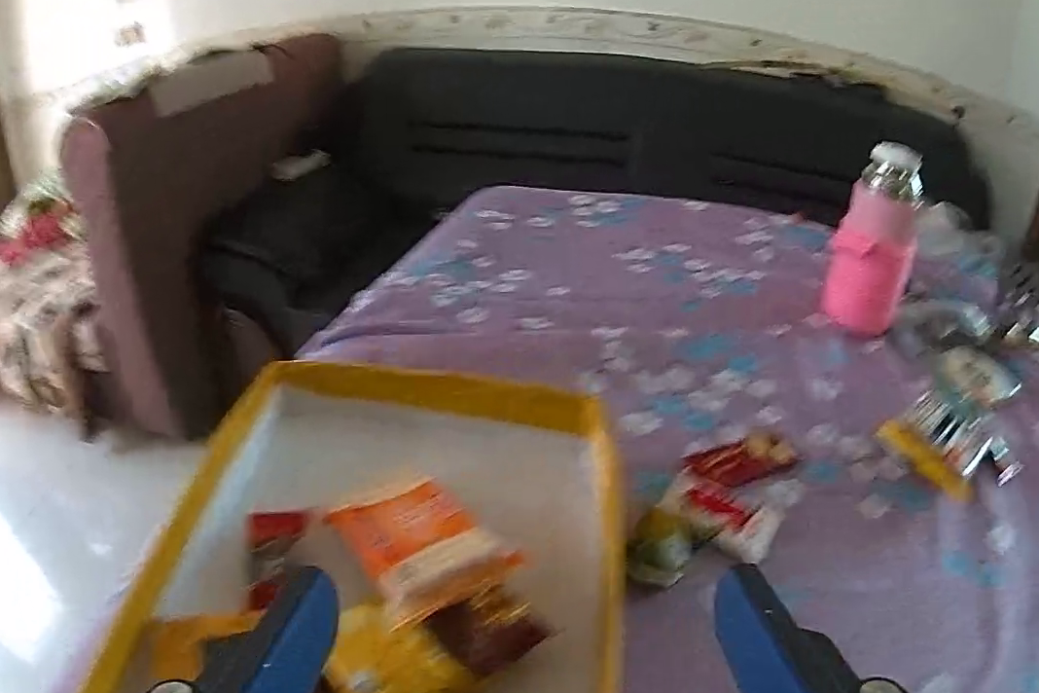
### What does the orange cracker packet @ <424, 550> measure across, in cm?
about 5.9 centimetres

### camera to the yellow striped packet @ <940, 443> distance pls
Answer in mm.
about 351 millimetres

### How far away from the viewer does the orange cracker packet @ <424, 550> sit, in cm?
about 27.0 centimetres

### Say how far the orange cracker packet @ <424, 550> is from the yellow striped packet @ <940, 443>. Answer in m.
about 0.352 metres

